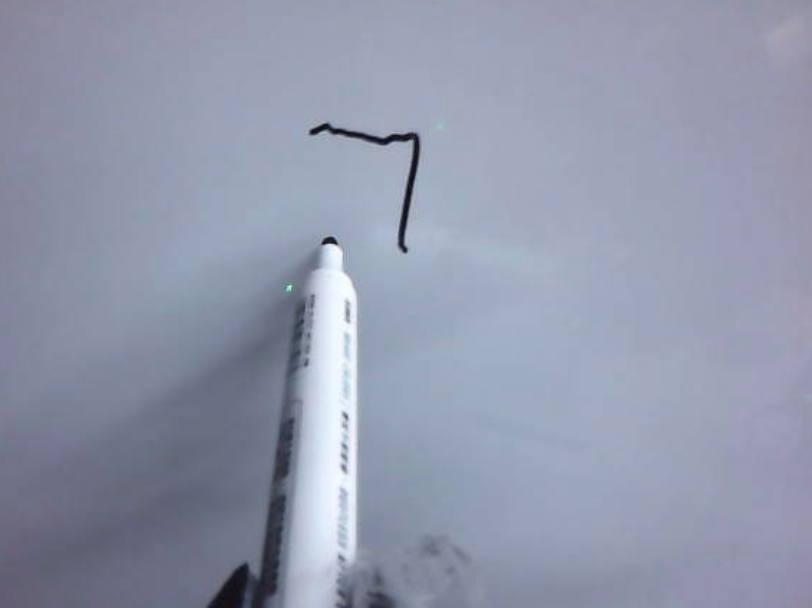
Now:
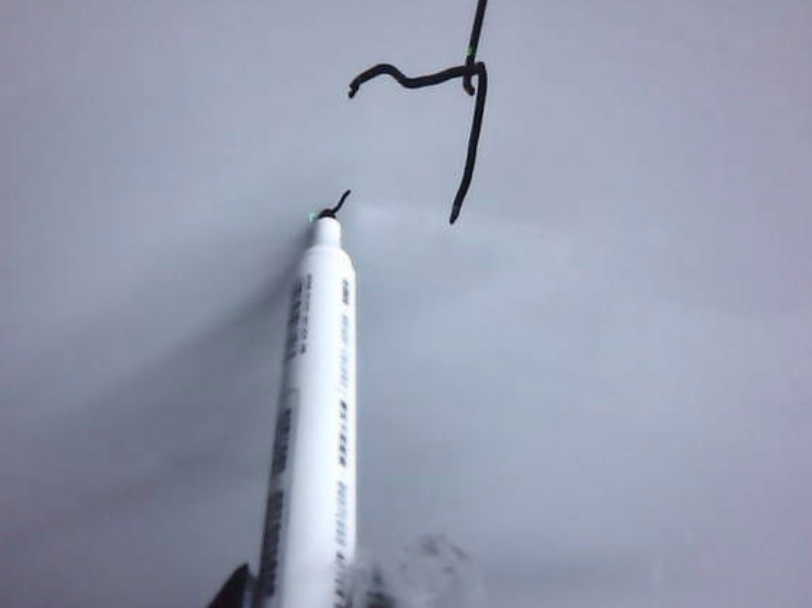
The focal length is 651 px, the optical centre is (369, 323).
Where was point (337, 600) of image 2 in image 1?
moved
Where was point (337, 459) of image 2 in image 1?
moved
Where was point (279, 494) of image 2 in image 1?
on the gripper
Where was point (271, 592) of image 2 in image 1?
on the gripper
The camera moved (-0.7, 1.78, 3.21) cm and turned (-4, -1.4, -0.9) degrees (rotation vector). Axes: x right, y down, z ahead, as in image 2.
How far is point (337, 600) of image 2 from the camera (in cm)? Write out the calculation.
Same point in image 1: it moved, so can't triangulate
Depth by eye ~ 9.3 cm
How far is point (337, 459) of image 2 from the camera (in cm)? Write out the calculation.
Same point in image 1: it moved, so can't triangulate
Depth by eye ~ 10.9 cm
